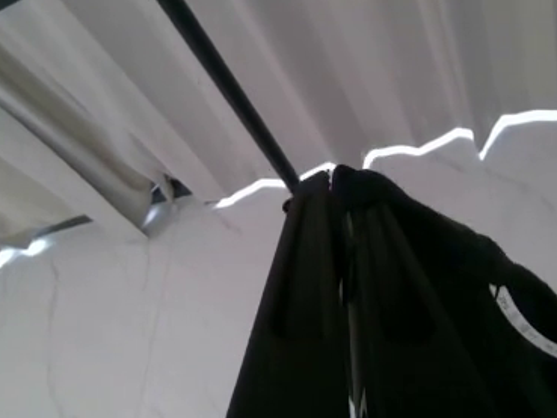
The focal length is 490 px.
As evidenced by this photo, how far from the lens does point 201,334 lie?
59.90 inches

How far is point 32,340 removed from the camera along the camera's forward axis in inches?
71.94

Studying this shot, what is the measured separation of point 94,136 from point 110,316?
0.62 m

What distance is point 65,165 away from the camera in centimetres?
159.3

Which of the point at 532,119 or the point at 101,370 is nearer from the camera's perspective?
the point at 532,119

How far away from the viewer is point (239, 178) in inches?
68.47

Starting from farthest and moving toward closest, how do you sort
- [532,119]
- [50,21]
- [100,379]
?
[100,379] → [532,119] → [50,21]

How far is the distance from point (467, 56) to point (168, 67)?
0.81m

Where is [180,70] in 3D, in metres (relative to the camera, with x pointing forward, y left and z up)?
(1.380, 0.273, 0.390)

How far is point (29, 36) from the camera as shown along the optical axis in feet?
4.18

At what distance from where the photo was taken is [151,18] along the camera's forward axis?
1.23 meters

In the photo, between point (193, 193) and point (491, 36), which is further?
point (193, 193)

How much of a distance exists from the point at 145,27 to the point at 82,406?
1167 millimetres

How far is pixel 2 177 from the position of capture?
5.859ft

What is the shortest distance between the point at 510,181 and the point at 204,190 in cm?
100.1

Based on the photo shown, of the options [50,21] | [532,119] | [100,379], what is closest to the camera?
[50,21]

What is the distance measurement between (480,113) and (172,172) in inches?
39.24

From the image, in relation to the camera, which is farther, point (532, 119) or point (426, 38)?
point (532, 119)

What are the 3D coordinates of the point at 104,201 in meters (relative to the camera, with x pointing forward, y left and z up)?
(1.719, 0.599, 0.025)

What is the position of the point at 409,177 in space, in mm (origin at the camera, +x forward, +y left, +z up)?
(1505, -409, 97)

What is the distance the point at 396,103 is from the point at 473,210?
37.9cm

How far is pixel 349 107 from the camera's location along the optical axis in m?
1.47

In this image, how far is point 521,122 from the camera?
4.722 feet
